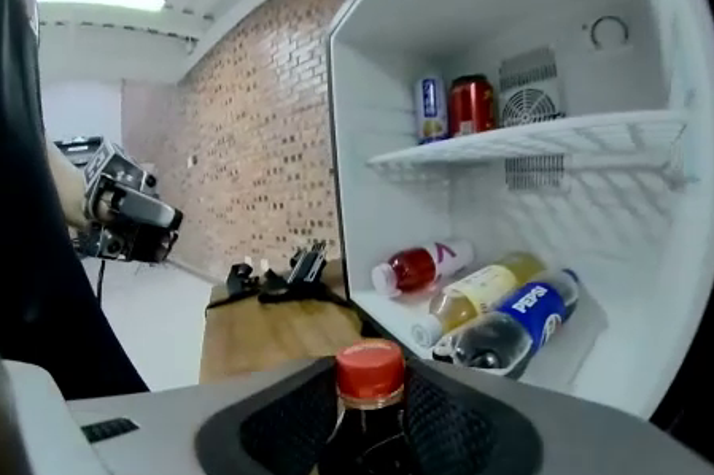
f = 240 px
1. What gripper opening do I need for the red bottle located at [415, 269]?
The width across the red bottle located at [415, 269] works out to 6.1 cm.
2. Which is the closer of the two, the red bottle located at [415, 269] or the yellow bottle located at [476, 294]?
The nearer to the camera, of the red bottle located at [415, 269] and the yellow bottle located at [476, 294], is the yellow bottle.
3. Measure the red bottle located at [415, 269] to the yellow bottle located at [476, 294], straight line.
Straight-line distance, the red bottle located at [415, 269] to the yellow bottle located at [476, 294]: 12.9 cm.
